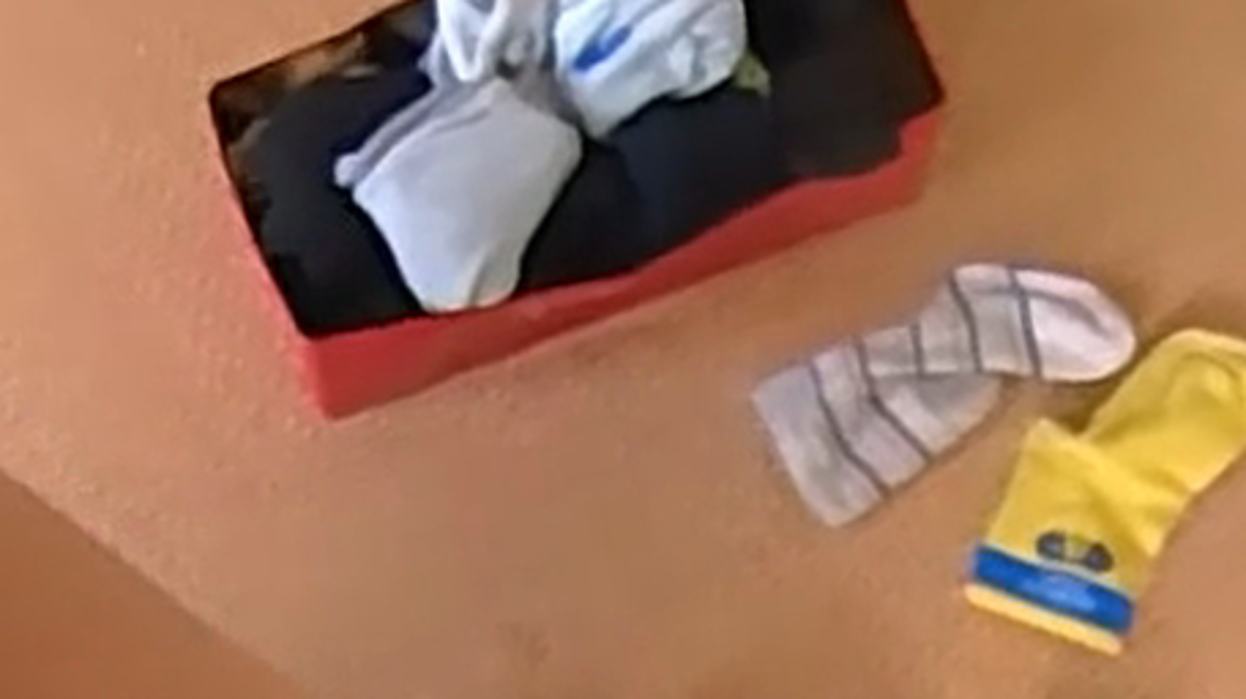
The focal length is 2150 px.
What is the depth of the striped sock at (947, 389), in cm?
90.6
